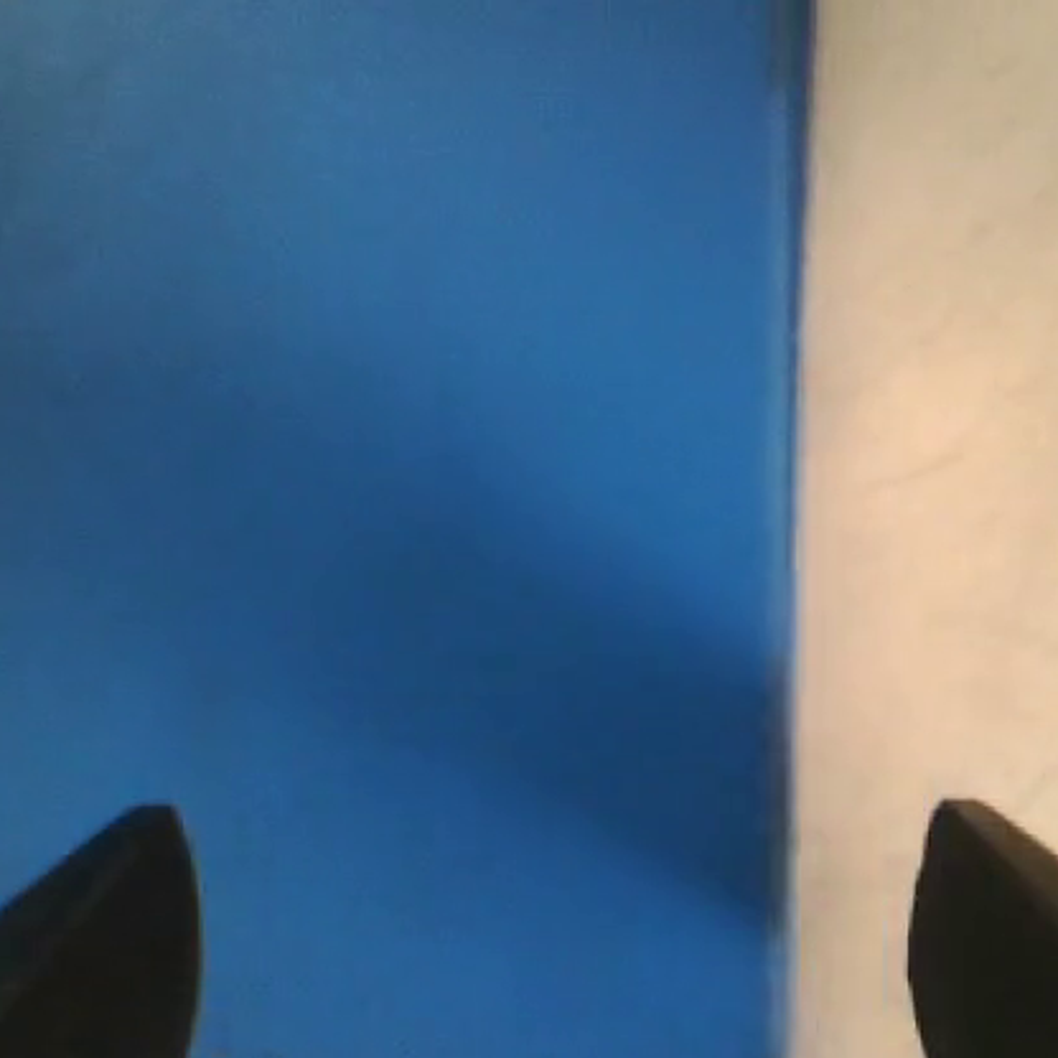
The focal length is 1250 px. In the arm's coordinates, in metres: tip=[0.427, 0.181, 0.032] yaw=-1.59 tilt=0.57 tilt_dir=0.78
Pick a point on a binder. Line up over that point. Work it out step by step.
Binder: at (253, 509)
Spot straight below the gripper: (653, 836)
Offset right in the picture ~ -0.061 m
Offset up in the picture ~ 0.040 m
Picture right, in the arm's axes = (cos(yaw), sin(yaw)) = (cos(-1.59), sin(-1.59)) = (-0.019, -1.000)
Picture up, in the arm's axes = (-sin(yaw), cos(yaw)) = (1.000, -0.019)
Move = offset right * picture right + offset up * picture up = -0.061 * (-0.019, -1.000) + 0.040 * (1.000, -0.019) = (0.041, 0.060) m
New position = tip + move = (0.427, 0.181) + (0.041, 0.060) = (0.468, 0.241) m
Length of the move = sqrt(0.041**2 + 0.060**2) = 0.073 m
Already lined up (within 0.02 m)? 0.073 >= 0.02, so no
